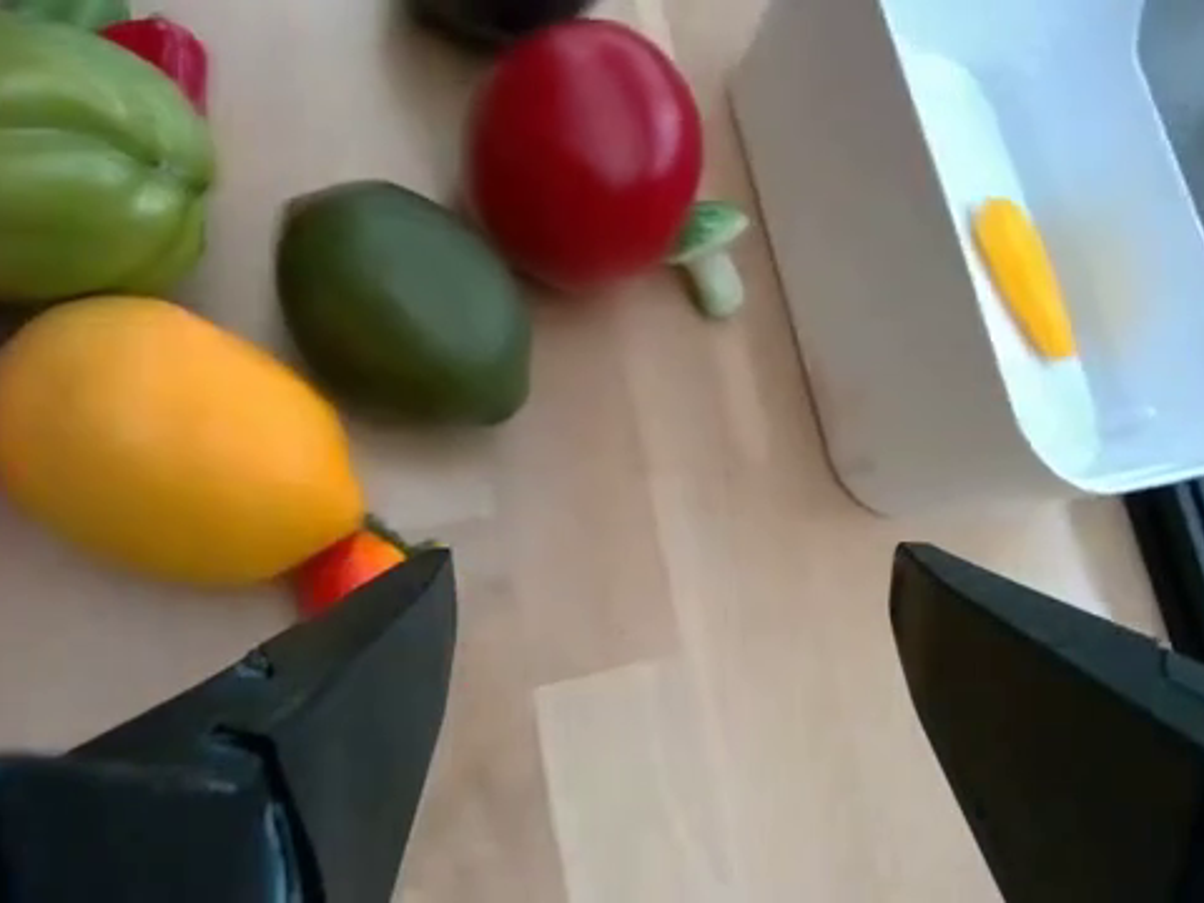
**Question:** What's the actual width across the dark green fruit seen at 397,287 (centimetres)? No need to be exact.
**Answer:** I'd put it at 6 cm.

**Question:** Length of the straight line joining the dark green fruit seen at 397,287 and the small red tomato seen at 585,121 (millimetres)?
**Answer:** About 66 mm.

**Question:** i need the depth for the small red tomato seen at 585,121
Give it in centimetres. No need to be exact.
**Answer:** Looks like 21 cm.

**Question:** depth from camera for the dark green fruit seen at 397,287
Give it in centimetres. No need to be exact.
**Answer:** Roughly 19 cm from the viewpoint.

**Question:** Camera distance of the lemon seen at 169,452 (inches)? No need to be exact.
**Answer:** That's 6 in.

